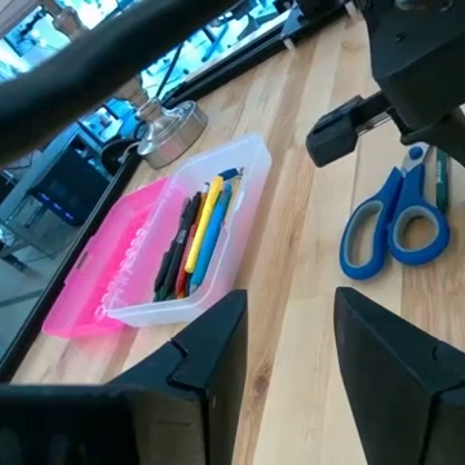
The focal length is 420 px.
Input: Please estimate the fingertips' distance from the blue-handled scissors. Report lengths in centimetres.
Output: 21.1 centimeters
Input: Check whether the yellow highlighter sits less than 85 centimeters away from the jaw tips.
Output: Yes
